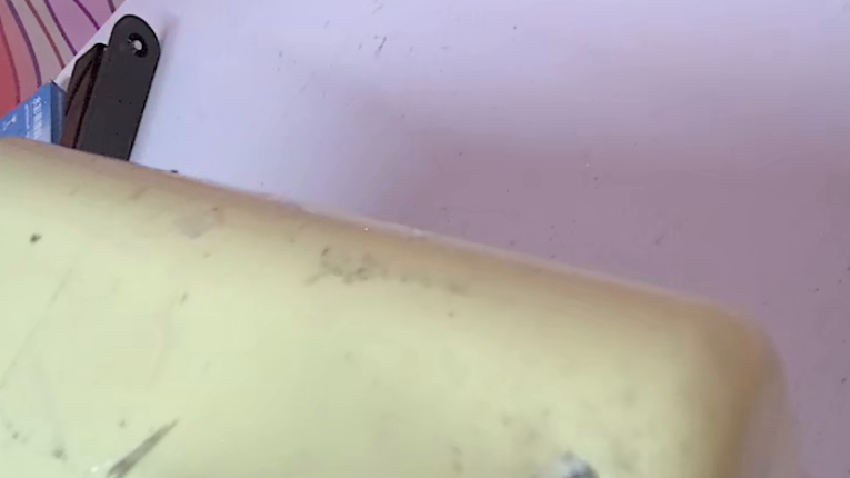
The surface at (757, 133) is 0.0 inches above the table.
